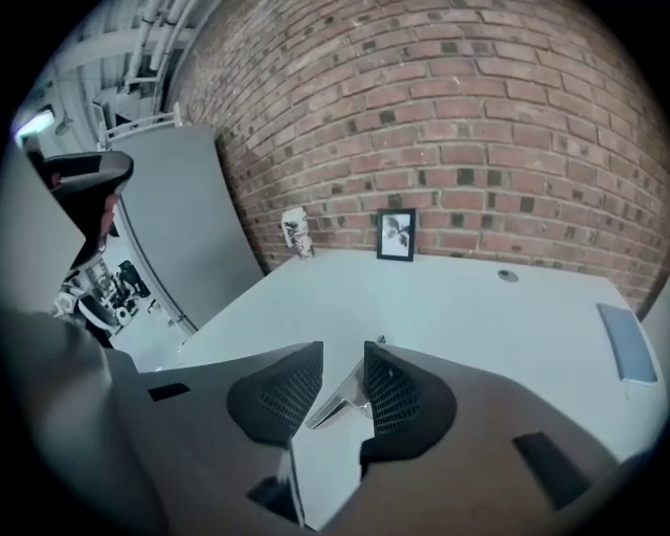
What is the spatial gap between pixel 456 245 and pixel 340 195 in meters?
0.39

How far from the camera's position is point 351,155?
0.40m

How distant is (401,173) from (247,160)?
2.197ft

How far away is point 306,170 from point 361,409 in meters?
0.63

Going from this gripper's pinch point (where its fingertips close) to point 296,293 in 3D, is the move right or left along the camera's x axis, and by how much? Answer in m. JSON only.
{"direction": "left", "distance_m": 0.117}

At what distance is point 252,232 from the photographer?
853mm

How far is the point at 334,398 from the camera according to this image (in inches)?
7.05

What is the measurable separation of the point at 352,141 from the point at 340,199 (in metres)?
0.18

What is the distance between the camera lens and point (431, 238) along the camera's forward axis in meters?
0.42

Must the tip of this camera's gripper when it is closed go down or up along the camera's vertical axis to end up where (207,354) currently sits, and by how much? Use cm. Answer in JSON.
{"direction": "down", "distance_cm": 14.9}

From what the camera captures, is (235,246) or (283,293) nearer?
(283,293)

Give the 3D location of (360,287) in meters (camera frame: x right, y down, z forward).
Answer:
(0.044, 0.051, 0.385)

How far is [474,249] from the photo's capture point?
372 millimetres

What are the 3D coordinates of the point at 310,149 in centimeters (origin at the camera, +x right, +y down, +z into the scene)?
(-10.6, -38.2, 44.1)

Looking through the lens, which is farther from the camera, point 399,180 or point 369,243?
point 369,243

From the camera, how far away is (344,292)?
0.38 metres

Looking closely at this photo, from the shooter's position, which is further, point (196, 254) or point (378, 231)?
point (196, 254)

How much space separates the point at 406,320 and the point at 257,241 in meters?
0.91

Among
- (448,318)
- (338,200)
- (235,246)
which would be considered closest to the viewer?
(448,318)

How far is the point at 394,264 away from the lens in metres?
0.44

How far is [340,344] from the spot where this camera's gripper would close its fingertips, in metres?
0.17

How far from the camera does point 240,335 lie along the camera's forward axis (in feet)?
1.02

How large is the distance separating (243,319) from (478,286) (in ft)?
1.89

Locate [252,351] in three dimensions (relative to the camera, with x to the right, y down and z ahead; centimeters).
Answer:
(-18.1, 17.1, 27.1)

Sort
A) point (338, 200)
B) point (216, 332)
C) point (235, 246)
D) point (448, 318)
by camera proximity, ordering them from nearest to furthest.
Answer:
1. point (448, 318)
2. point (216, 332)
3. point (338, 200)
4. point (235, 246)

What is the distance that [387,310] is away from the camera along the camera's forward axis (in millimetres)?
306

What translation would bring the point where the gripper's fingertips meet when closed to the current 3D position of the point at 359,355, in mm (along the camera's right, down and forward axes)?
(34, 91, 129)
